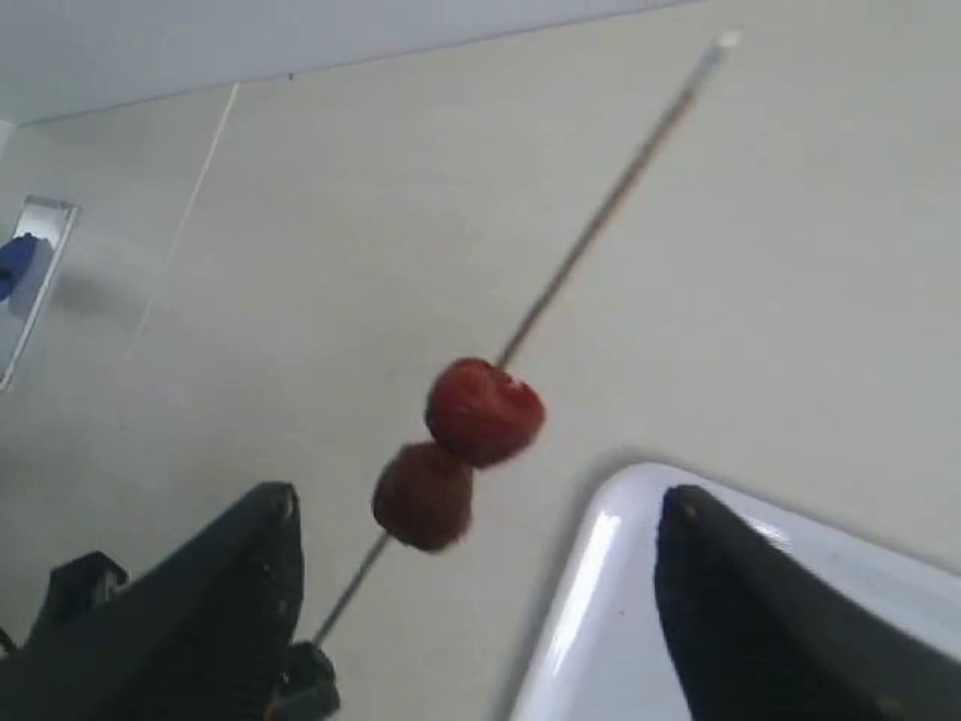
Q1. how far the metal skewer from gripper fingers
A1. 12.4 in

